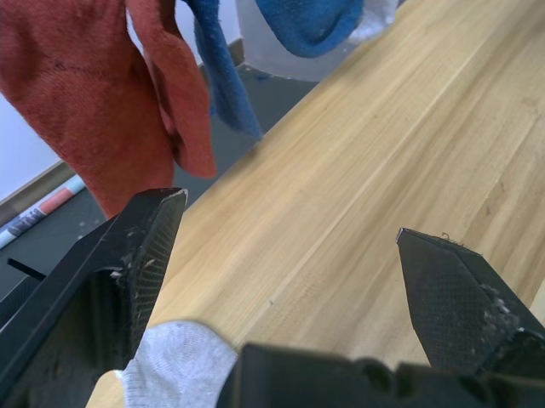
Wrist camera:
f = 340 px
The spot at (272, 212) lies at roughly 11 in from the camera.
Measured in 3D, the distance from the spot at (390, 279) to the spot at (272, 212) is 4 in.
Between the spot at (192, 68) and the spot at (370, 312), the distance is 8 in.
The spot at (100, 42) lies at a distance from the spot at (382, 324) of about 9 in.
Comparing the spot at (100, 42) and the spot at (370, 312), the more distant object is the spot at (370, 312).
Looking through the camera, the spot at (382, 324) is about 9 in away.
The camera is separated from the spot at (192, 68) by 6 in.
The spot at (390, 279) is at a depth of 10 in.
